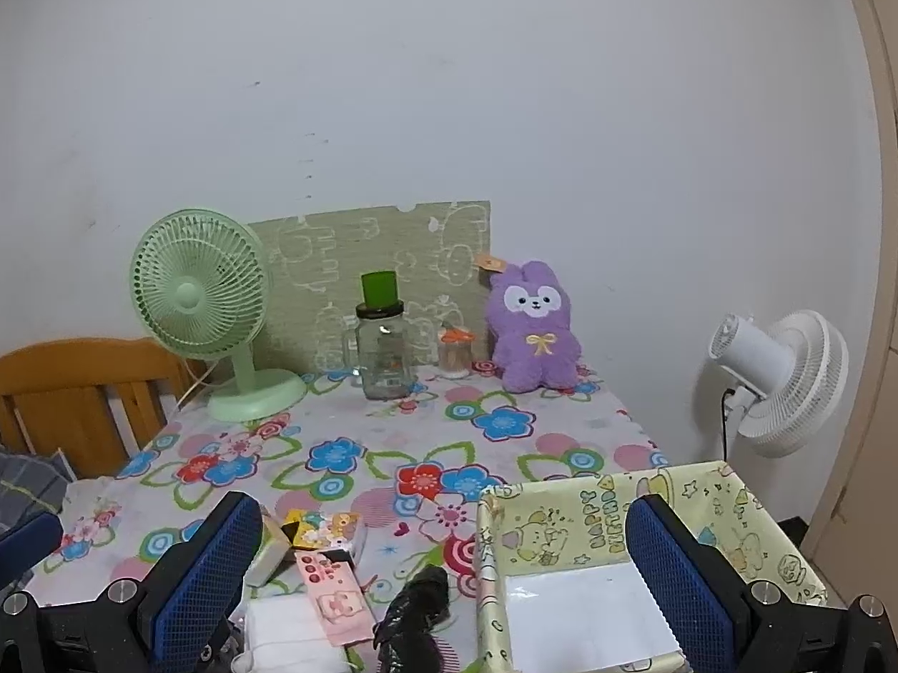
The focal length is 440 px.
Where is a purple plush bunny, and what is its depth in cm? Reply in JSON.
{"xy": [527, 309], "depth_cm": 65.0}
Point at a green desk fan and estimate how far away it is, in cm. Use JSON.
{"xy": [201, 283], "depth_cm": 49.4}
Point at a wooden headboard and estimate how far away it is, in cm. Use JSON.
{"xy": [66, 386], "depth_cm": 73.4}
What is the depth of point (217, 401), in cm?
63.8
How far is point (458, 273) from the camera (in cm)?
73.2
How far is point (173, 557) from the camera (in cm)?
7.4
